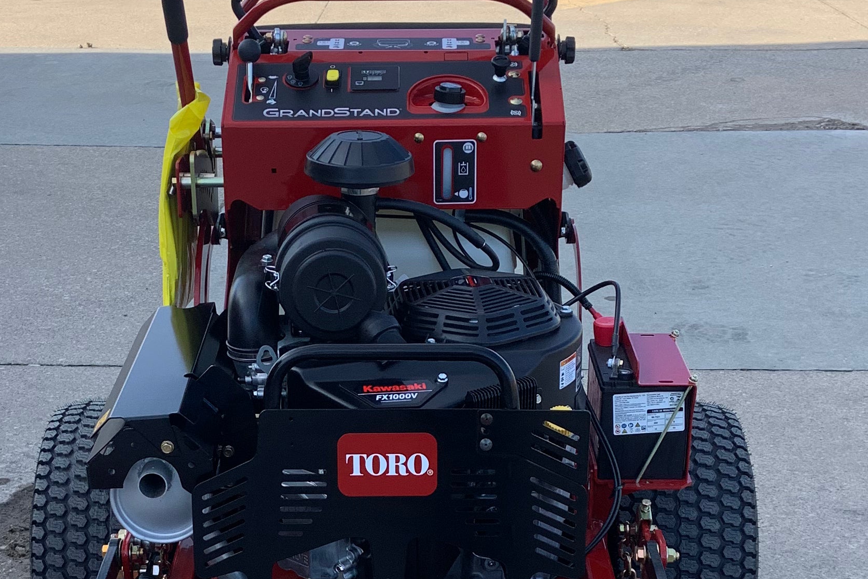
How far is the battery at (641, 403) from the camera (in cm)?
321.1
